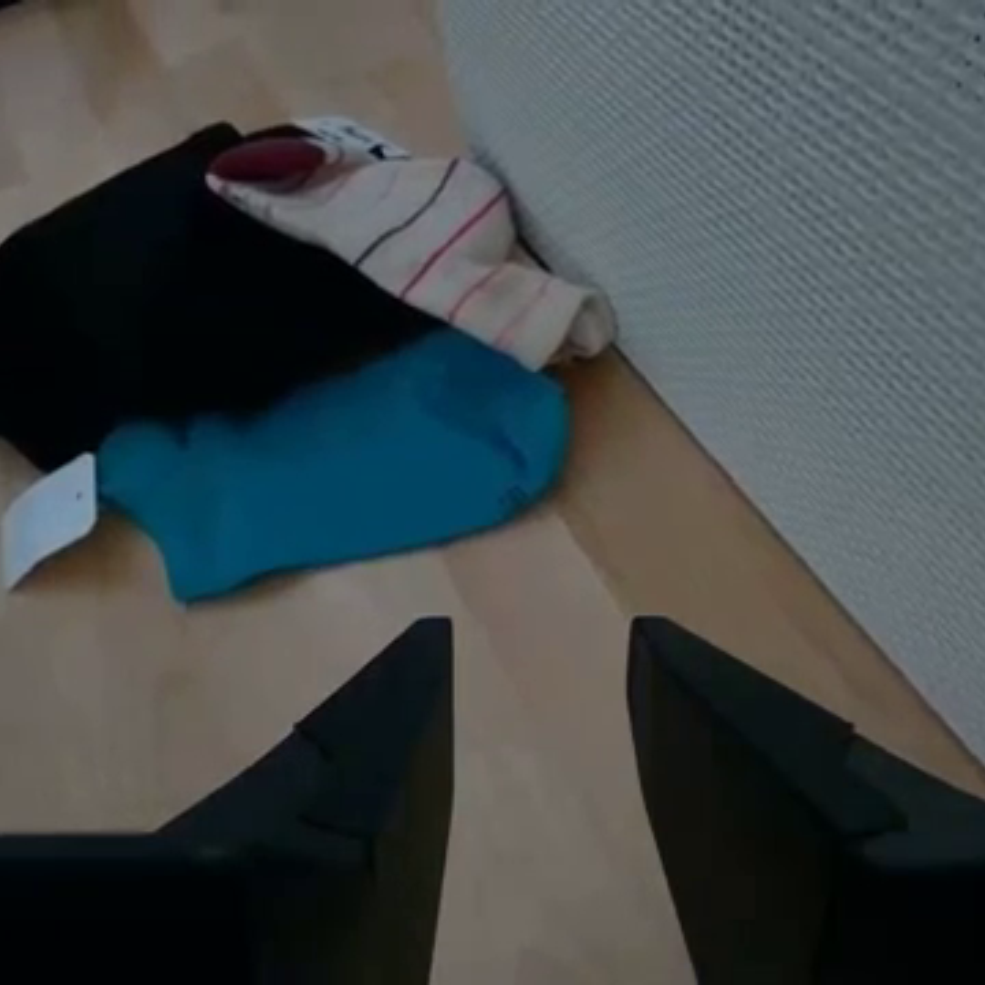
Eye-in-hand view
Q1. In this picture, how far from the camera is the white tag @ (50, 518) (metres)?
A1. 0.322 metres

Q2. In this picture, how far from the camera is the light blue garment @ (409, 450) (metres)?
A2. 0.319 metres

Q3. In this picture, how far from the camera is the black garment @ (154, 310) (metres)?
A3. 0.323 metres

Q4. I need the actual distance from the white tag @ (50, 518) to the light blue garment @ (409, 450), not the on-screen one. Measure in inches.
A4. 5.2 inches

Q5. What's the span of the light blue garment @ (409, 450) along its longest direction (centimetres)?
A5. 15.9 centimetres

